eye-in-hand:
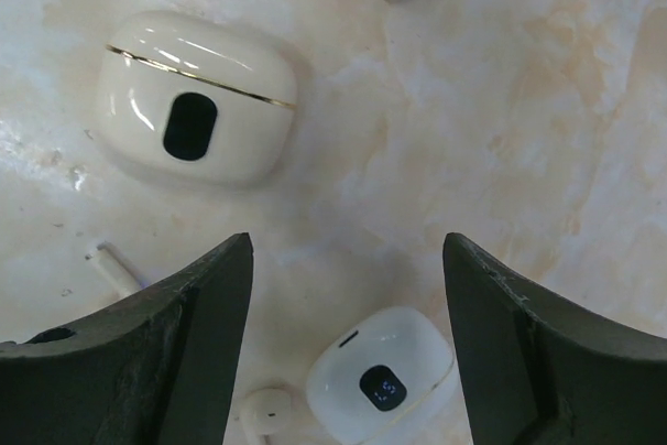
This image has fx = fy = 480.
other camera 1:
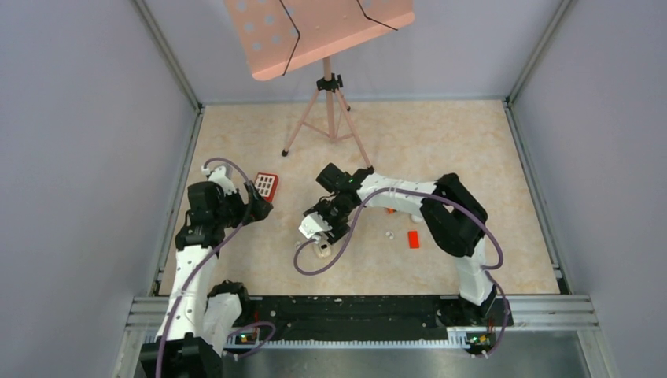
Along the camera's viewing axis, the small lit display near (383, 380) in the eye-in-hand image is 16.2cm out.
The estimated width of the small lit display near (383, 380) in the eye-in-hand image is 1.2cm.
